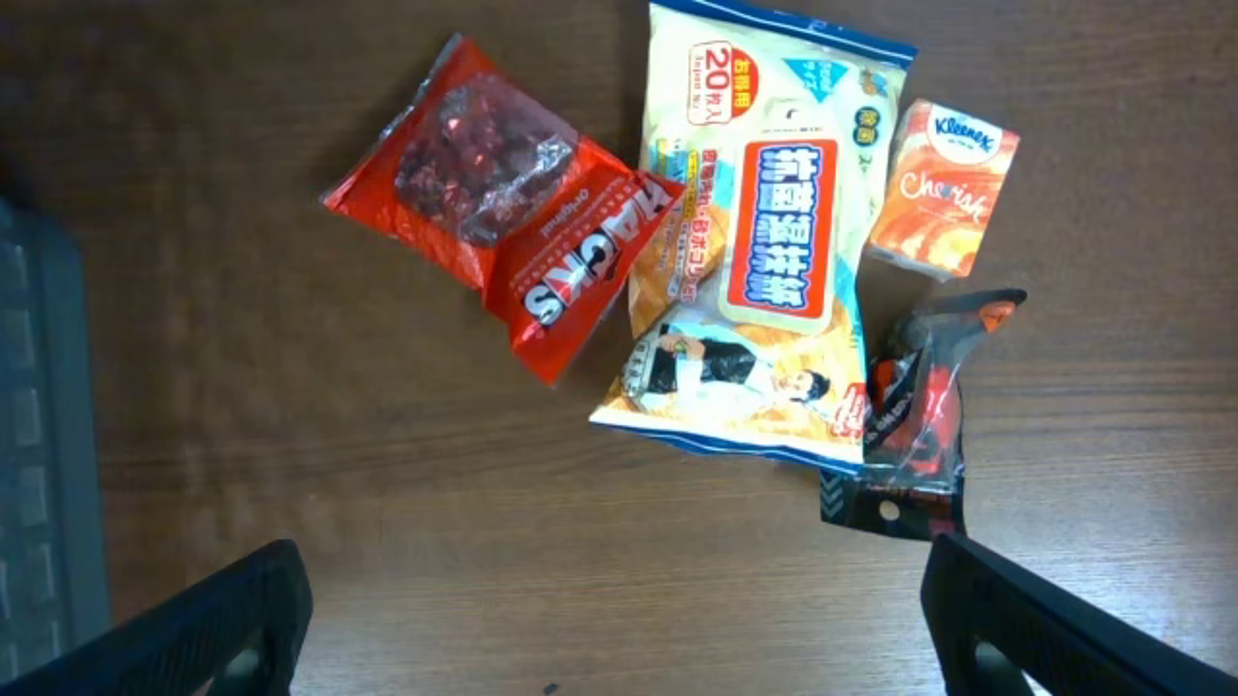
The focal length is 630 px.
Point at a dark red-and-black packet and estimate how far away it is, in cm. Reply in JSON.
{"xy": [900, 499], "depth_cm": 31.9}
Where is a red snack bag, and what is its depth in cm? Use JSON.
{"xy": [484, 182], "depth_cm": 30.0}
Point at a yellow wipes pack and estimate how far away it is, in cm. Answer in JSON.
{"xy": [776, 86], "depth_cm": 29.5}
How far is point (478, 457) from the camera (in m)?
0.336
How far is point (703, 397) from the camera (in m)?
0.285
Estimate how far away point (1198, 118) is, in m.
0.325
